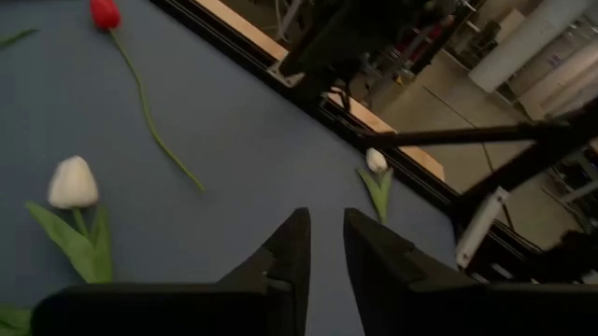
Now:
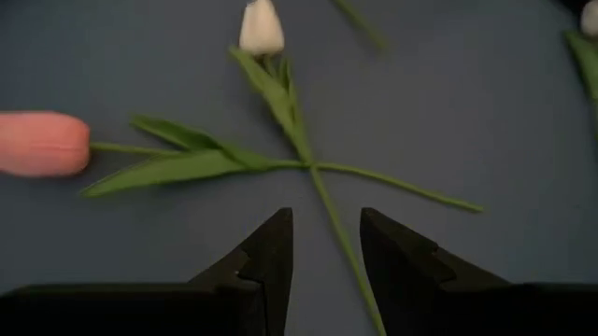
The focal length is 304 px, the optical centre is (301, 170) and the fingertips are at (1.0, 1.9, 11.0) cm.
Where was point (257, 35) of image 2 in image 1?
[66, 189]
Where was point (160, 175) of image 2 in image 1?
out of view
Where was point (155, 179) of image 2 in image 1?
out of view
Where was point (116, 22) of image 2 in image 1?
out of view
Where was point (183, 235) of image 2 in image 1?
out of view
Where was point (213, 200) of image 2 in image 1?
out of view
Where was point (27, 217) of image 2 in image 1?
out of view
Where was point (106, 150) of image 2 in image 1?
out of view
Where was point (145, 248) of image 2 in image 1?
out of view
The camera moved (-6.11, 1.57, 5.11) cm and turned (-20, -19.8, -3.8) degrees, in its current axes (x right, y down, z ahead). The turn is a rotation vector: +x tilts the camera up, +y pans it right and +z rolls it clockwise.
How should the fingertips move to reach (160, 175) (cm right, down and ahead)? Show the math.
In image 1: out of view, so can't triangulate
Depth by eye ~ 18.5 cm
Right of the camera = (x - centre x) * depth / focal length = (160 - 301) * 18.5 / 304 = -8.6 cm
Down from the camera = (y - centre y) * depth / focal length = (175 - 170) * 18.5 / 304 = 0.3 cm
Offset = (right, down, depth) - fingertips = (-8.6, 0.3, 18.5) - (1.0, 1.9, 11.0) = (-9.6, -1.6, 7.5) cm
Is that point where the fingertips would close? no
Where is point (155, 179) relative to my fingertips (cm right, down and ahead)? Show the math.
In image 1: out of view, so can't triangulate
Depth by eye ~ 18.4 cm
Right of the camera = (x - centre x) * depth / focal length = (155 - 301) * 18.4 / 304 = -8.8 cm
Down from the camera = (y - centre y) * depth / focal length = (179 - 170) * 18.4 / 304 = 0.5 cm
Offset = (right, down, depth) - fingertips = (-8.8, 0.5, 18.4) - (1.0, 1.9, 11.0) = (-9.8, -1.4, 7.4) cm
Is that point where the fingertips would close? no
